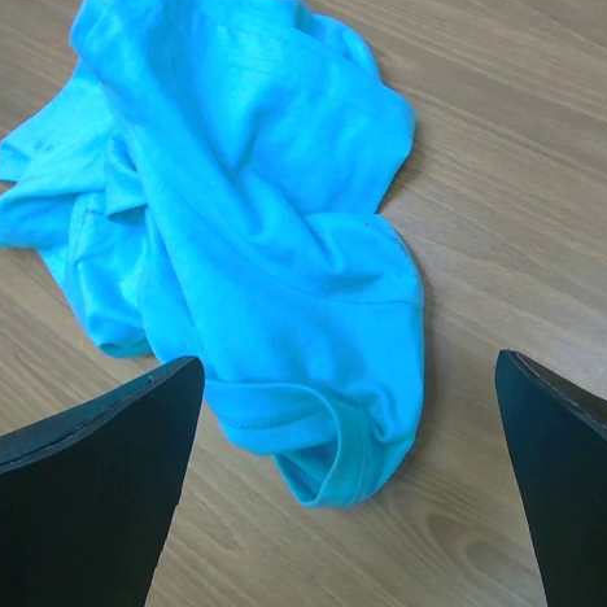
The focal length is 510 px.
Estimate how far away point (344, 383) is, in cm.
25.1
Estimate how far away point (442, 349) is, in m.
0.268
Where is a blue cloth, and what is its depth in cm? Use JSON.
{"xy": [202, 178], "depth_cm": 24.1}
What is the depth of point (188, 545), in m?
0.290
